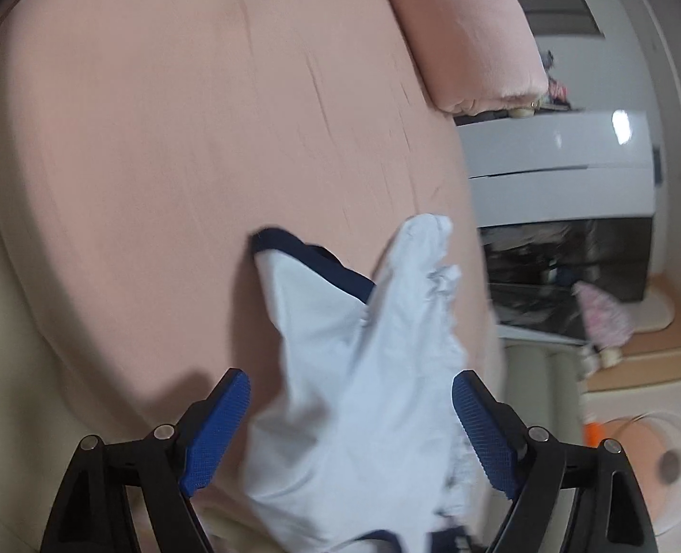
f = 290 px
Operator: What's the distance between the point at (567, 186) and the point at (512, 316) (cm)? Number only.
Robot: 125.0
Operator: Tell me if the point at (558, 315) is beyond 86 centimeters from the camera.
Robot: yes
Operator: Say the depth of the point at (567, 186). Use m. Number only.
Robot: 1.532
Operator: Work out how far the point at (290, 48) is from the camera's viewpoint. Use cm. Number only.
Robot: 18.7
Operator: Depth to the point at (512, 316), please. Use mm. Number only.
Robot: 2275
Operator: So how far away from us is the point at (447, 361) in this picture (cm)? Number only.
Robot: 47.8
